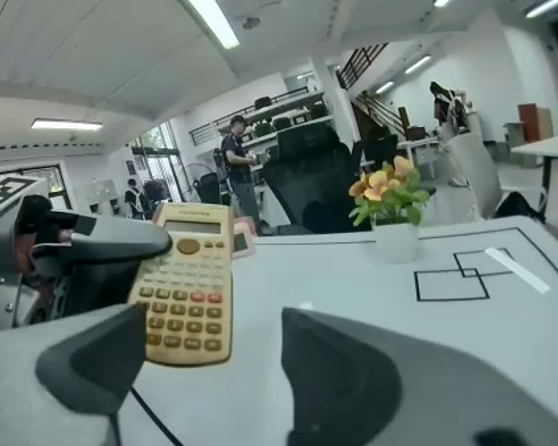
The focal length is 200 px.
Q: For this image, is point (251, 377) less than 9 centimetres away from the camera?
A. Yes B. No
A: B
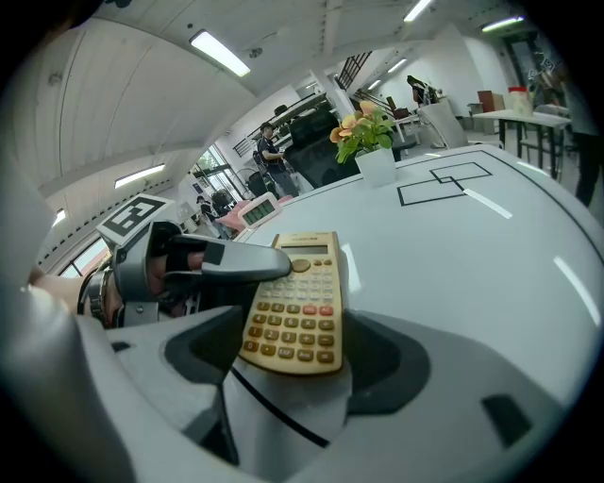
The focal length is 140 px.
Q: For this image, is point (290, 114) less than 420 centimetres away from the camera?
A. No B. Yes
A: B
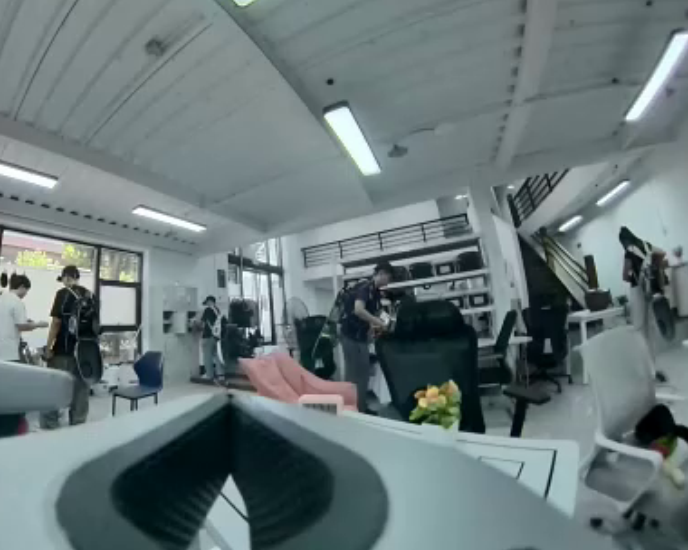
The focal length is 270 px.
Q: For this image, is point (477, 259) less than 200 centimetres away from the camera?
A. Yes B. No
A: B
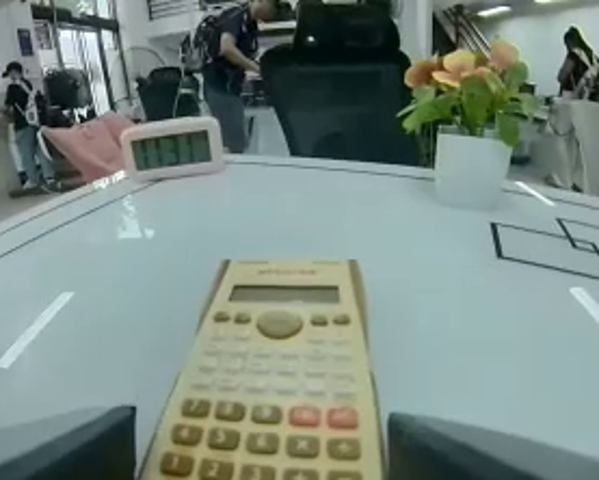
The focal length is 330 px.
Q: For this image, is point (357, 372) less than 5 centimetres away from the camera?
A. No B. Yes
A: A
